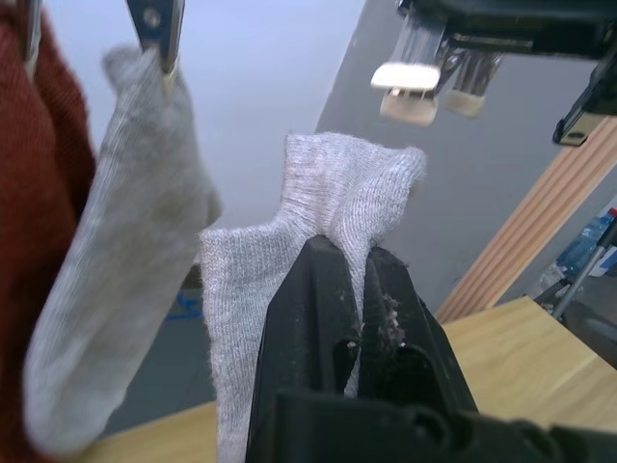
How far away from the viewer does the grey sock located at (318, 204) sit (cm)? Round it.
11 centimetres

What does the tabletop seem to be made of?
Light-coloured wood

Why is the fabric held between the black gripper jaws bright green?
It isn't green; it's light grey

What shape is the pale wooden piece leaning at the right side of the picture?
Long, straight and slanted

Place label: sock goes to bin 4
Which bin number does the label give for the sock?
Bin 4

So how far is the grey sock located at (318, 204) from pixel (392, 445) (cm)? Round it.
7 centimetres

I'd like to know which is nearer the camera: pixel (593, 411) or pixel (235, 437).
pixel (235, 437)

If I'm looking through this camera, how far away is pixel (347, 147) (cm)? Round it.
12 centimetres

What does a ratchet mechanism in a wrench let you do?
Turn a fastener without repositioning the wrench

